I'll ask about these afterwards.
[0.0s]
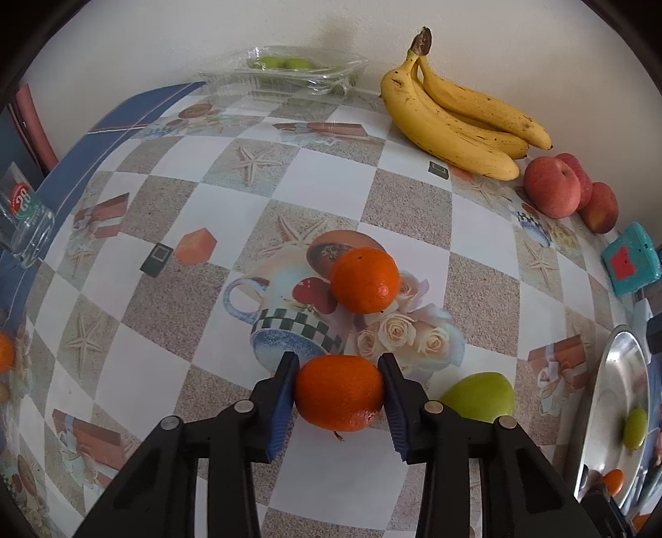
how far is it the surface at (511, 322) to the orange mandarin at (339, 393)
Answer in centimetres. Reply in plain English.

A string stretched from the surface at (511, 322) to the orange mandarin at (339, 393) would measure 13.8 centimetres.

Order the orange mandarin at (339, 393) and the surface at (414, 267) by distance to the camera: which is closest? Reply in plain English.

Of the surface at (414, 267) and the orange mandarin at (339, 393), the one nearer the lens is the orange mandarin at (339, 393).

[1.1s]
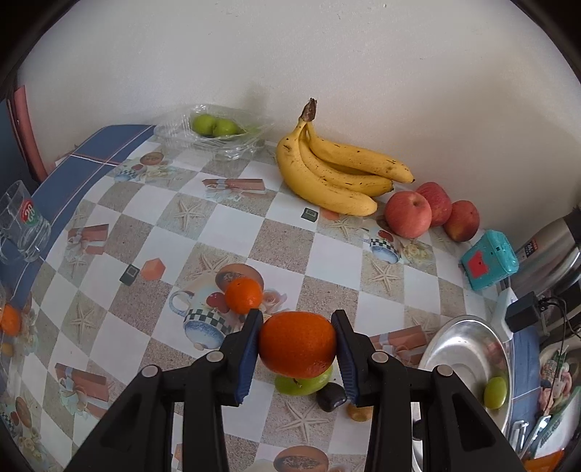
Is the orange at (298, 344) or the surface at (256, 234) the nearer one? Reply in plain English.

Of the orange at (298, 344) and the surface at (256, 234), the camera is closer to the orange at (298, 344).

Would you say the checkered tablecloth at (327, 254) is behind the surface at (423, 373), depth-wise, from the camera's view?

Yep

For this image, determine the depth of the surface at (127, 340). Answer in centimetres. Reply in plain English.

From the viewpoint of this photo, the surface at (127, 340) is 17.1 centimetres away.

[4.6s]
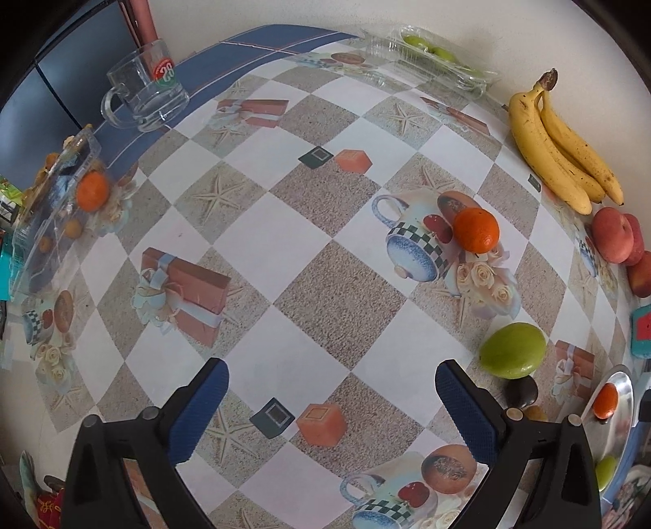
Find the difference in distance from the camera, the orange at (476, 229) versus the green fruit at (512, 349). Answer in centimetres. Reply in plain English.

Behind the green fruit at (512, 349), at a greater camera distance, sits the orange at (476, 229), by 2.3 centimetres.

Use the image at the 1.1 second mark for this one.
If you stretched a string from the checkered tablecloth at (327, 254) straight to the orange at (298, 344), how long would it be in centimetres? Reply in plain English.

The checkered tablecloth at (327, 254) and the orange at (298, 344) are 18.7 centimetres apart.

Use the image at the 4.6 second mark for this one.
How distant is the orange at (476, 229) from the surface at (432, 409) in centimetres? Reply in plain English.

The segment joining the surface at (432, 409) and the orange at (476, 229) has a length of 12.8 centimetres.

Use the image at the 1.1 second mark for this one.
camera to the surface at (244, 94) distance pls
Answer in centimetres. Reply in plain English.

The camera is separated from the surface at (244, 94) by 32.9 centimetres.

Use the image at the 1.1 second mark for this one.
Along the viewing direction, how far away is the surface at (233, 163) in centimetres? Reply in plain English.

The distance from the camera to the surface at (233, 163) is 34.1 centimetres.

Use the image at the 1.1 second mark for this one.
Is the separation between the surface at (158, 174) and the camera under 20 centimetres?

Nope

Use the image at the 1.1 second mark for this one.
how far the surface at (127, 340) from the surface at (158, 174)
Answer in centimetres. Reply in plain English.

The Euclidean distance from the surface at (127, 340) to the surface at (158, 174) measures 25.7 centimetres.

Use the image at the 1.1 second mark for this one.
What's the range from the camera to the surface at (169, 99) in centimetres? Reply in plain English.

The camera is separated from the surface at (169, 99) by 34.3 centimetres.

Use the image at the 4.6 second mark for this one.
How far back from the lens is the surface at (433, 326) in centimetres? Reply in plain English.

The z-distance from the camera to the surface at (433, 326) is 16.0 centimetres.

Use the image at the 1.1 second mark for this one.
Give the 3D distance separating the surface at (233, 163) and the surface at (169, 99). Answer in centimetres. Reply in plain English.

Between the surface at (233, 163) and the surface at (169, 99), the distance is 25.6 centimetres.

